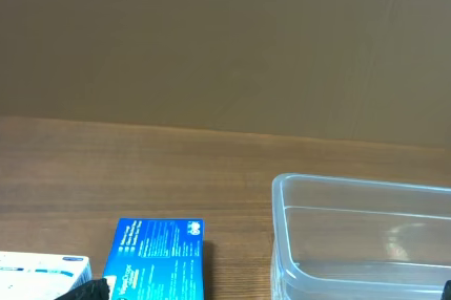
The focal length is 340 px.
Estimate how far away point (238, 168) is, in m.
0.503
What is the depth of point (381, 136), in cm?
66.5
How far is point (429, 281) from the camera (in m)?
0.358
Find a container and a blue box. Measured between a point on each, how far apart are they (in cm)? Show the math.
Container: pixel (377, 239), depth ≈ 35.6 cm
Blue box: pixel (154, 263), depth ≈ 28.3 cm
Difference across the image ≈ 20.8 cm
Depth difference = 35.6 - 28.3 = 7.3 cm
Total distance = √(difference across the image² + depth difference²) = √(20.8² + 7.3²) = 22.0 cm
